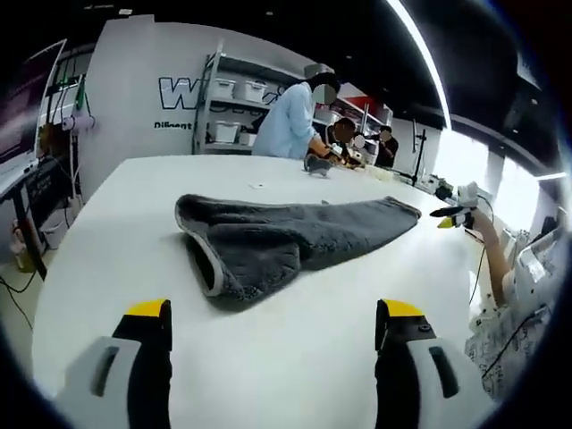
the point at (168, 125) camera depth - 76in.
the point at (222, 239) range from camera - 9in.
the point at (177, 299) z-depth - 6in.
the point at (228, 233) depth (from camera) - 9in.
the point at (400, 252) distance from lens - 13in.
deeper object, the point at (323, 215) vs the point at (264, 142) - The point at (264, 142).
